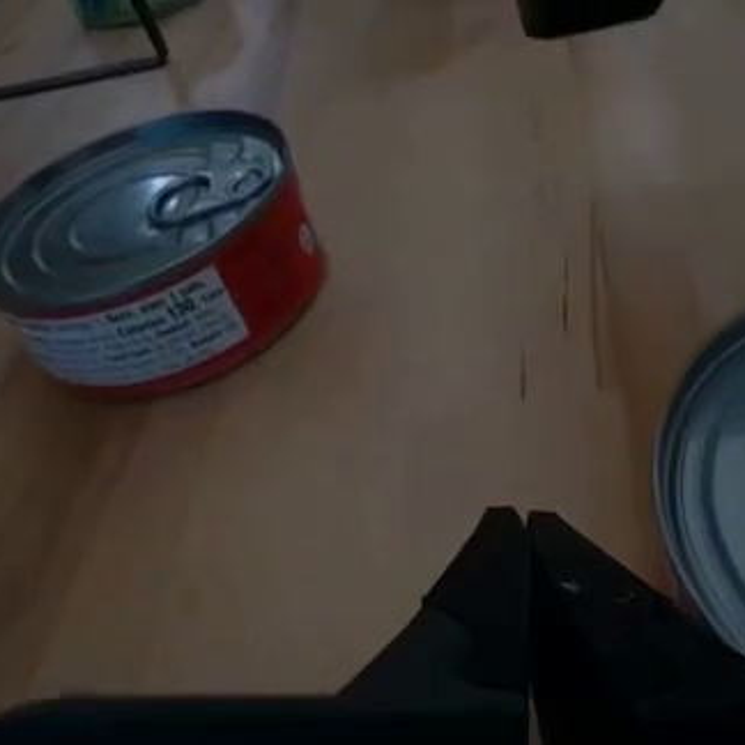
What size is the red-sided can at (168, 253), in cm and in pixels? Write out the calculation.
Actual size ≈ 7.2 cm
Endpoints: (7, 314), (302, 204)
Apparent size = √((302 − 7)² + (314 − 204)²) = 315 px
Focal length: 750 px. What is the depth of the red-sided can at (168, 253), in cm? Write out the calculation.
Distance from the camera = focal length × actual size / apparent size = 750 × 7.2 / 315 = 17.1 cm
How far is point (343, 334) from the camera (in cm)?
18.6
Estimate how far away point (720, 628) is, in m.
0.090
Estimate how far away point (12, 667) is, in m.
0.138
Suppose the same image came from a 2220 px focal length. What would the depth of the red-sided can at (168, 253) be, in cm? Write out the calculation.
Distance from the camera = focal length × actual size / apparent size = 2220 × 7.2 / 315 = 50.7 cm
